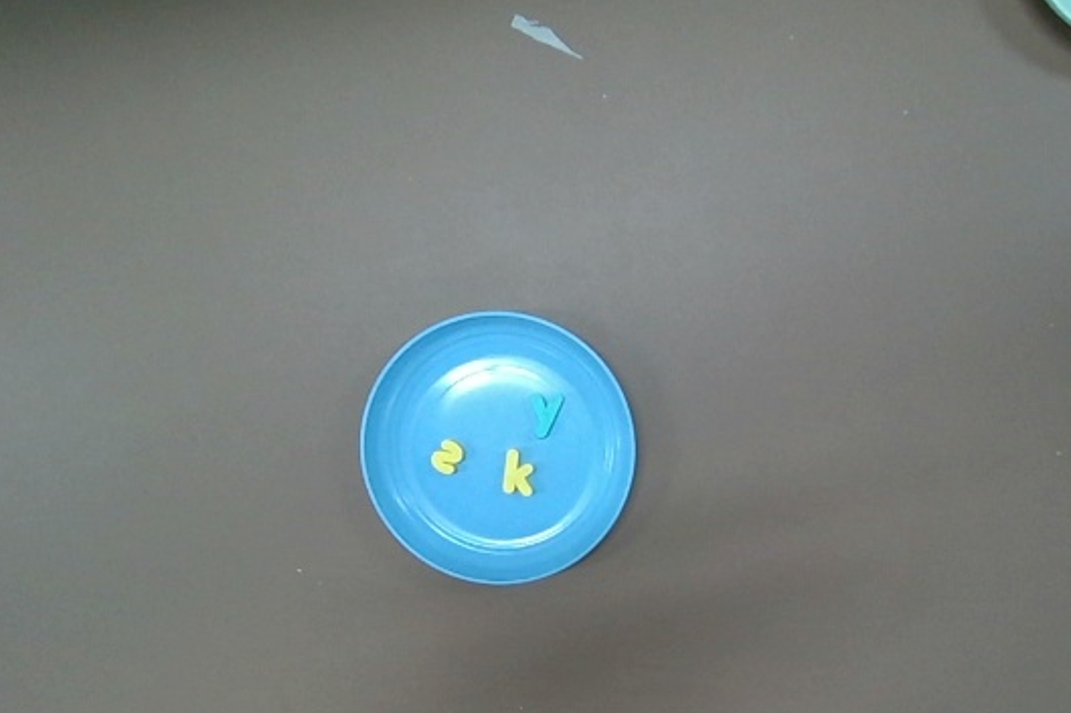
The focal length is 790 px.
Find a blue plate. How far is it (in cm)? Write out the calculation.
Pixel: (497, 428)
Endpoints: (400, 350), (594, 543)
Apparent size = sqrt((594 - 400)**2 + (543 - 350)**2) = 274 px
Physical size ~ 19.6 cm
Distance from the camera = focal length * physical size / apparent size = 790 * 19.6 / 274 = 56.5 cm
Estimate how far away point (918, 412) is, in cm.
58.7
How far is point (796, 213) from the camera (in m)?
0.566
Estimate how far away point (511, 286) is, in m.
0.572
